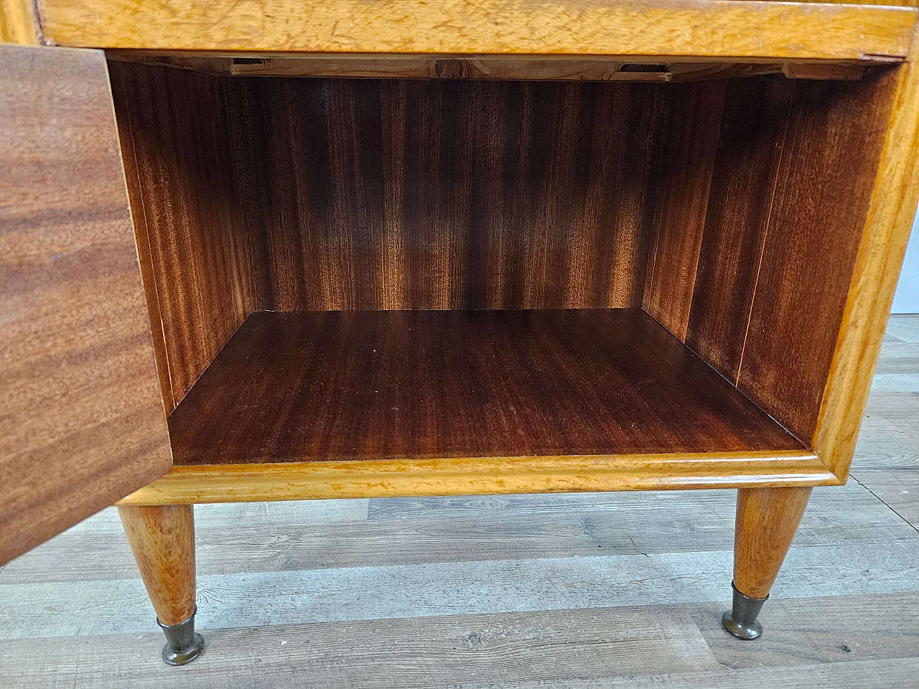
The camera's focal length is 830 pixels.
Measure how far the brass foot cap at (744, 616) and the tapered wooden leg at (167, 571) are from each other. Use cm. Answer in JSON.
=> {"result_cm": 46.6}
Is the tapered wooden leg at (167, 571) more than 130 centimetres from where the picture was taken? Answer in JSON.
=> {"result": false}
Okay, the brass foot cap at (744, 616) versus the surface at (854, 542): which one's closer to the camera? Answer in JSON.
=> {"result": "brass foot cap at (744, 616)"}
